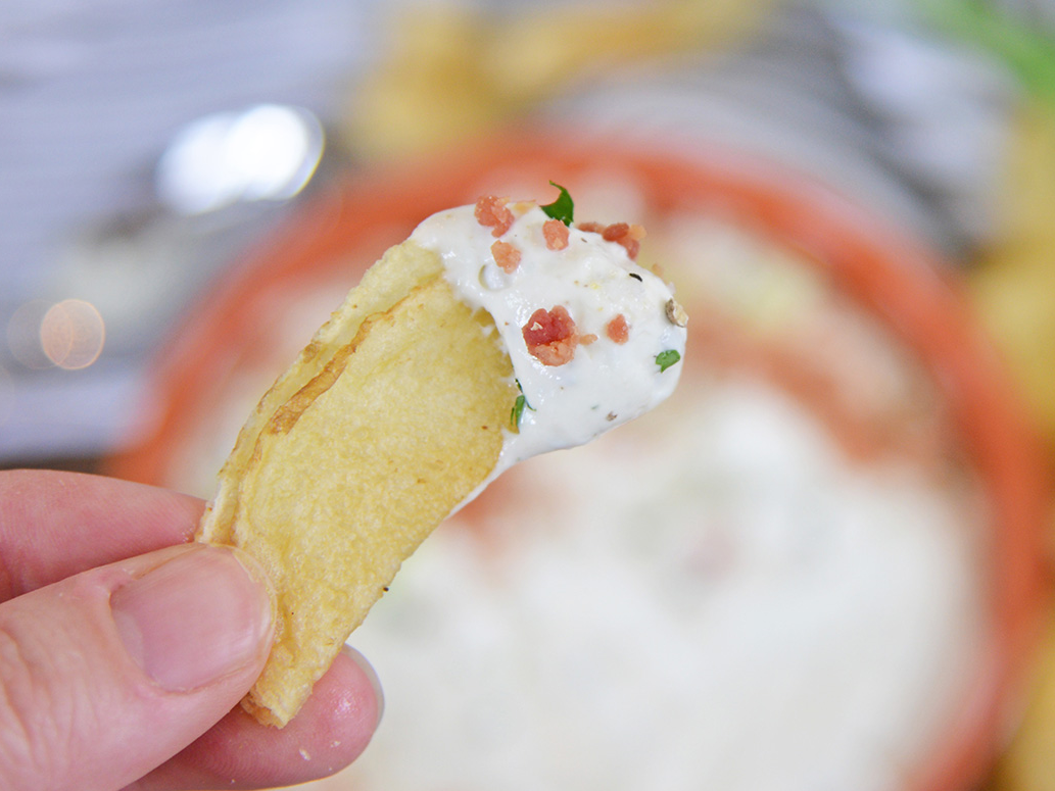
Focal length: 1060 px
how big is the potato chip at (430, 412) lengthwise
around 53 mm
